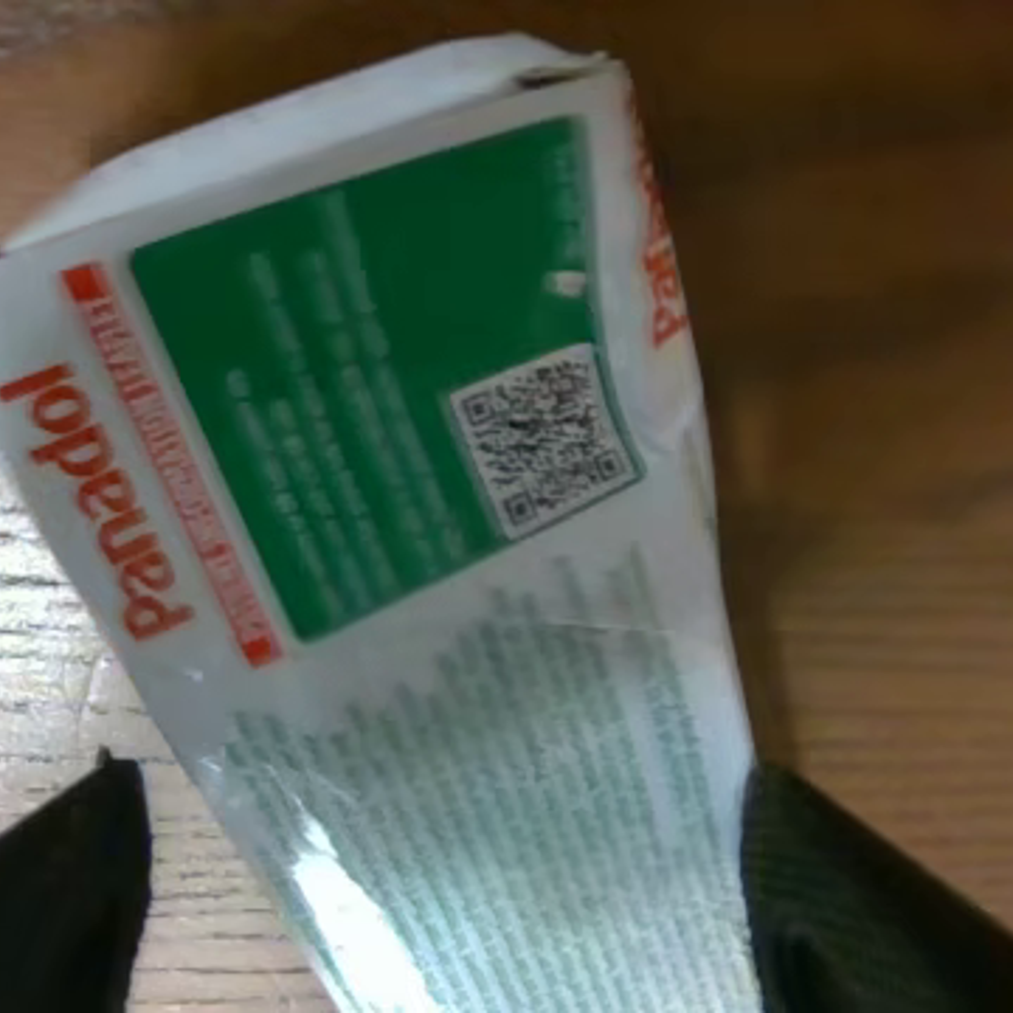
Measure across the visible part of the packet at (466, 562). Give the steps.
True span ≈ 5.1 cm
Edges: (120, 656), (709, 496)
Span in pixels = sqrt((709 - 120)^2 + (656 - 496)^2) = 610 px
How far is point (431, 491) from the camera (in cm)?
7.3
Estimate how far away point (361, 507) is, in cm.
7.3
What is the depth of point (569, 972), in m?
0.10
